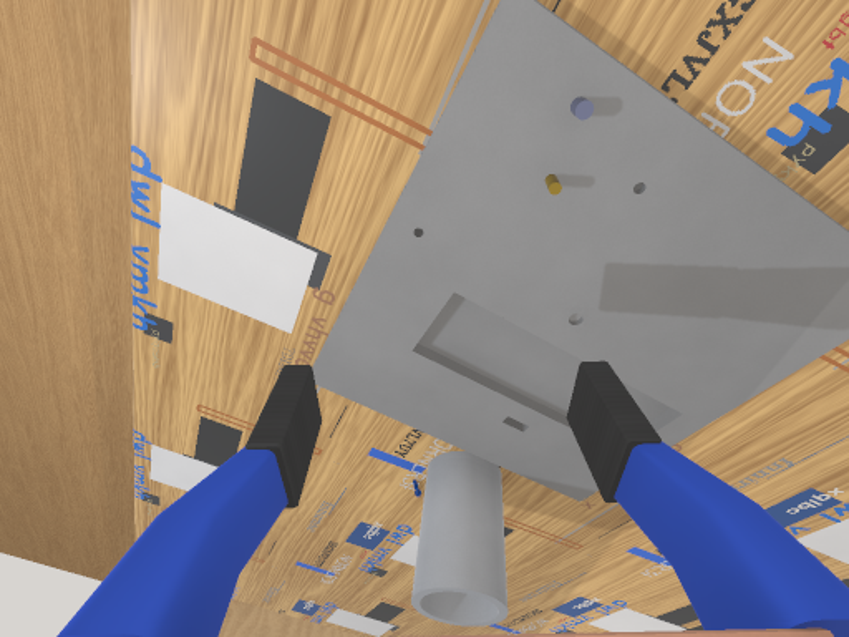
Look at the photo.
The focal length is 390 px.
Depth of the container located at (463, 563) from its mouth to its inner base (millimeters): 79
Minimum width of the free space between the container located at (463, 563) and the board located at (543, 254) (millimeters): 7
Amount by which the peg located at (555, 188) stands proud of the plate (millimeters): 11
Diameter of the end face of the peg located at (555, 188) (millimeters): 4
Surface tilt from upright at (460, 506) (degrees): 0
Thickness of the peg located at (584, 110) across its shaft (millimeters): 6
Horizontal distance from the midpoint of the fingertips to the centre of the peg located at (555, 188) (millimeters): 51
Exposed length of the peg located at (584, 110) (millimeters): 9
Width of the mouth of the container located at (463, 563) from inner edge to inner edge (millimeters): 43
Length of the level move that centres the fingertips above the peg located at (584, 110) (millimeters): 73
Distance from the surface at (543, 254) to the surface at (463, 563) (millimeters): 164
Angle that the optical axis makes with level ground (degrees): 54
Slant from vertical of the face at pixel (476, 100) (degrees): 90
